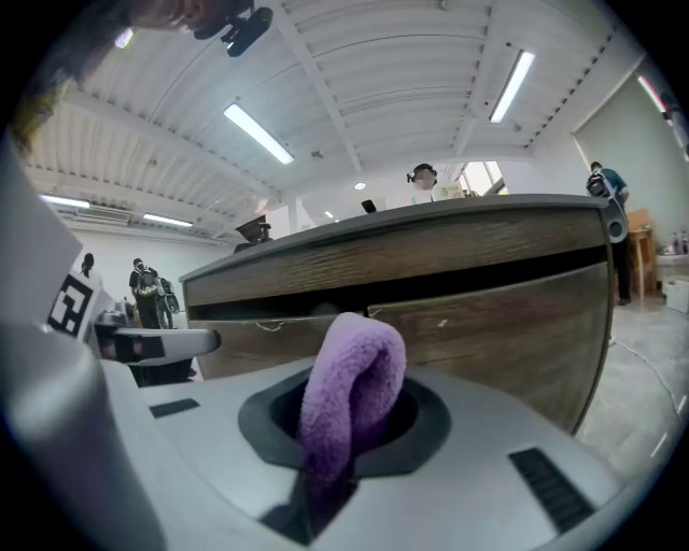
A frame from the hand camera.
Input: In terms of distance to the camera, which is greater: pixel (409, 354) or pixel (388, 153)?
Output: Pixel (388, 153) is deeper.
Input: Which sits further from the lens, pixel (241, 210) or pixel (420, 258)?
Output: Pixel (241, 210) is further away.
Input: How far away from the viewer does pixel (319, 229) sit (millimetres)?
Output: Roughly 169 millimeters.
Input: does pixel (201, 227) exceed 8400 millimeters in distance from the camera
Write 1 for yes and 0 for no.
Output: 0
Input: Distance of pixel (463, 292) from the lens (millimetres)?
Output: Approximately 142 millimeters.
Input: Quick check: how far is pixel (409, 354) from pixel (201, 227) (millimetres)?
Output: roughly 5230 millimeters
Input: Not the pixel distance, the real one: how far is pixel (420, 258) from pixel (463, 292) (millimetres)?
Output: Roughly 57 millimeters.
